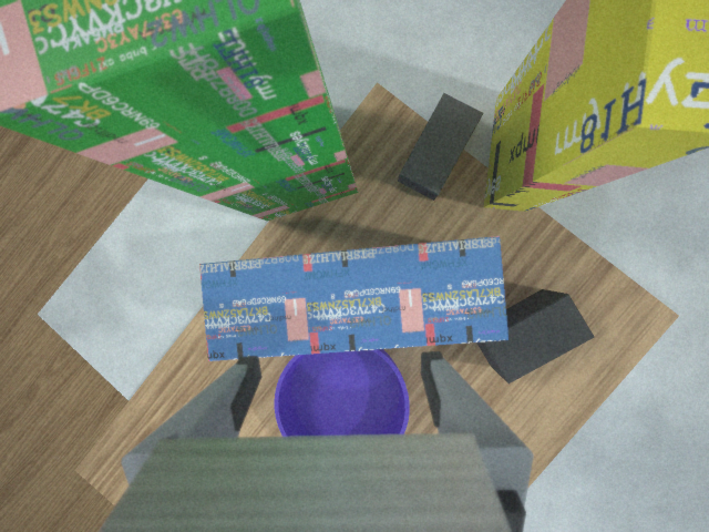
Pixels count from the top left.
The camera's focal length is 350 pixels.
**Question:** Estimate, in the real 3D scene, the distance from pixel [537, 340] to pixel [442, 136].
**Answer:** 0.161 metres

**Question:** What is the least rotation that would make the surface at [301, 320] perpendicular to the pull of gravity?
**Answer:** 0°

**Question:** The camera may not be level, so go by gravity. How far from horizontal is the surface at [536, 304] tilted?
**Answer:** 89°

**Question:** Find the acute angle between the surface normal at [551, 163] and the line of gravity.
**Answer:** 90°

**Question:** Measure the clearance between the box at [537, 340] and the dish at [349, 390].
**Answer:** 0.063 metres

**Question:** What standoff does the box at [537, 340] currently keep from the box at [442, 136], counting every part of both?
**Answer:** 0.105 metres

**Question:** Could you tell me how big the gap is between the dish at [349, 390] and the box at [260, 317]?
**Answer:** 0.009 metres

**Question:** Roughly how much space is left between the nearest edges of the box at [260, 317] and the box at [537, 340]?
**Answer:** 0.017 metres

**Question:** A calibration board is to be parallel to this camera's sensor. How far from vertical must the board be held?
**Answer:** 86°

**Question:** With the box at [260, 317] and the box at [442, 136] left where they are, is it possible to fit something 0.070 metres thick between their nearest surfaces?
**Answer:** no

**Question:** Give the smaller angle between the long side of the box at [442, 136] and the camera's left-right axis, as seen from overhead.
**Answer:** 61°

